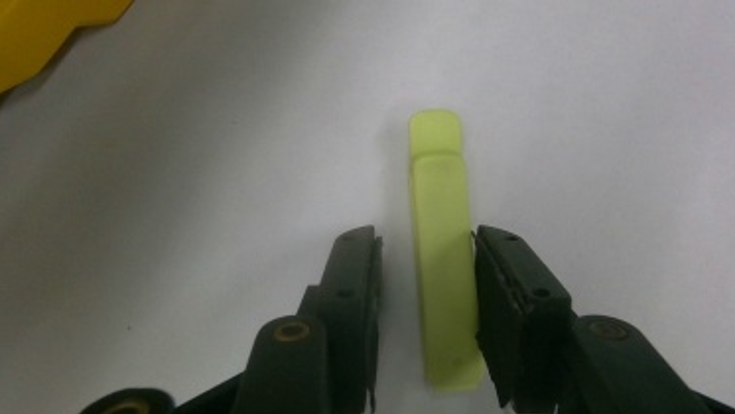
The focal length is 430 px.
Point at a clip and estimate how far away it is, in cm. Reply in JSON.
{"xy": [444, 257], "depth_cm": 9.0}
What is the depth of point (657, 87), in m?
0.123
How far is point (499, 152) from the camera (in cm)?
11.7
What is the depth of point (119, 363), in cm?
10.3
